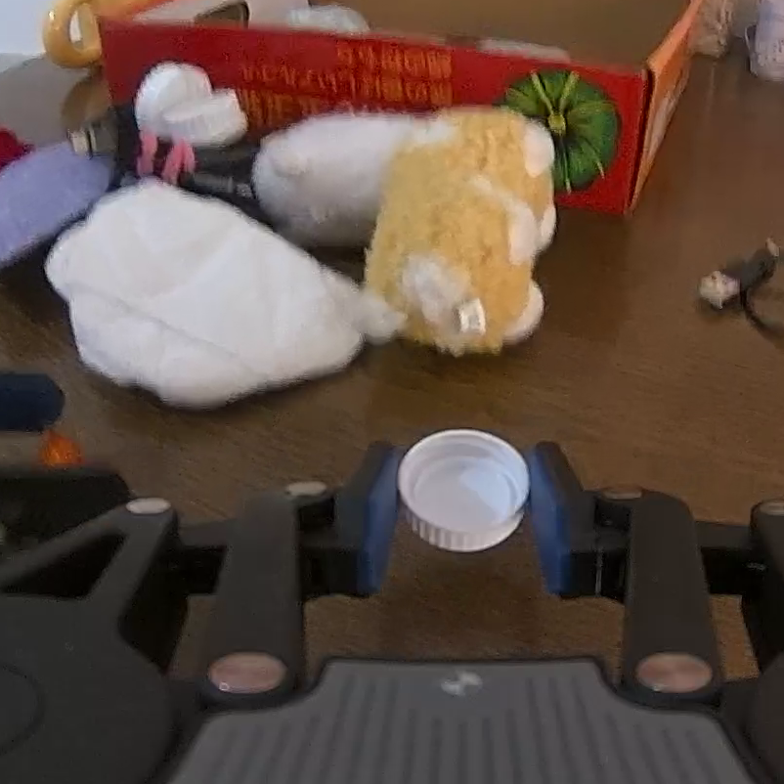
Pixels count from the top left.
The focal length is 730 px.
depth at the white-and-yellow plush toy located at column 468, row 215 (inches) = 9
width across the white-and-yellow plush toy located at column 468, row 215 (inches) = 2
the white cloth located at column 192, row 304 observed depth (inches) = 9
